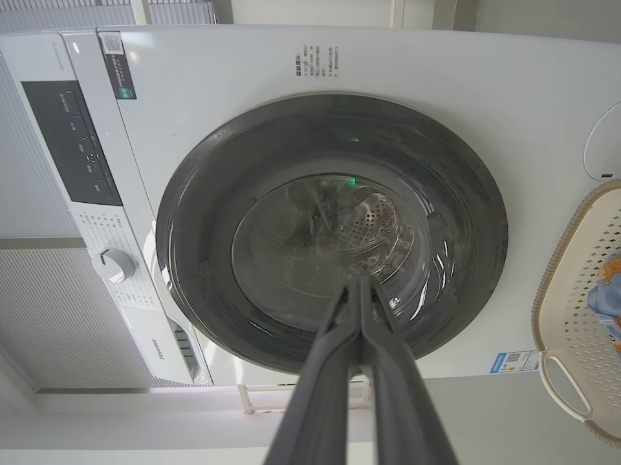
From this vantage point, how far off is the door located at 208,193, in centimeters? The door located at 208,193 lies at roughly 40.3 cm from the camera.
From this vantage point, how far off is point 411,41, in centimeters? Point 411,41 lies at roughly 32.1 cm from the camera.
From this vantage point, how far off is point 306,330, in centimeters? Point 306,330 lies at roughly 55.6 cm from the camera.
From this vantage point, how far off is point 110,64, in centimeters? Point 110,64 lies at roughly 35.8 cm from the camera.
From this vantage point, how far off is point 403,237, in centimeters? Point 403,237 lies at roughly 49.1 cm from the camera.
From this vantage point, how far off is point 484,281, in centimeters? Point 484,281 lies at roughly 45.2 cm from the camera.
